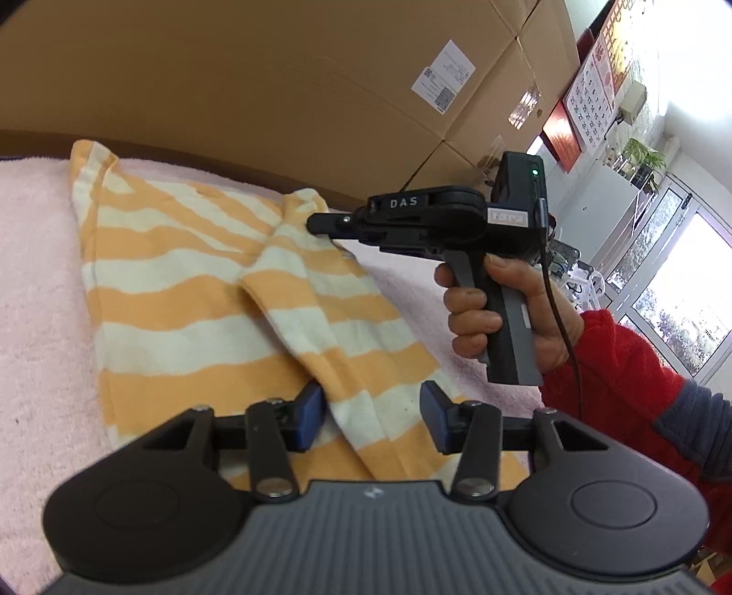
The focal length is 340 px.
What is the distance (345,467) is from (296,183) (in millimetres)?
348

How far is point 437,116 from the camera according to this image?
0.420m

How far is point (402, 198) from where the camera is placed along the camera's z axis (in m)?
0.215

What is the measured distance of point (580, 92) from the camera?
1.974 ft

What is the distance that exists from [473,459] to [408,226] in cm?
19.0

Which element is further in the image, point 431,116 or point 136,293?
point 431,116

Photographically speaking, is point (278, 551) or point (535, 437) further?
point (535, 437)

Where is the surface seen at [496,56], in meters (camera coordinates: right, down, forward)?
(0.176, -0.366, 0.381)

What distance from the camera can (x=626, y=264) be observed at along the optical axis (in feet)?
5.920

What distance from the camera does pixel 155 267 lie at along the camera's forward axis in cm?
15.4

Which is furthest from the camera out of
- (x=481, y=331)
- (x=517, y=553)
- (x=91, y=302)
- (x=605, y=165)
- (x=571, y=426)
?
(x=605, y=165)

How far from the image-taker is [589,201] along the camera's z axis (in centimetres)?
100.1

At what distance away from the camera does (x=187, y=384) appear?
122 millimetres

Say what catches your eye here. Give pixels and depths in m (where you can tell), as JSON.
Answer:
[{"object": "pink towel", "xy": [32, 275]}, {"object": "orange-and-cream striped garment", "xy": [183, 293], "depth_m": 0.152}, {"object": "cardboard boxes", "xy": [275, 78], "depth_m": 0.270}]

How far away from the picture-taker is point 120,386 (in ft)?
0.322

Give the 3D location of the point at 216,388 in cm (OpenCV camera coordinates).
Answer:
(-6.8, 3.5, 13.0)

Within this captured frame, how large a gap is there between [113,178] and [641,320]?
2.503 m

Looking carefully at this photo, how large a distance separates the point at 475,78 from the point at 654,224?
6.993 feet
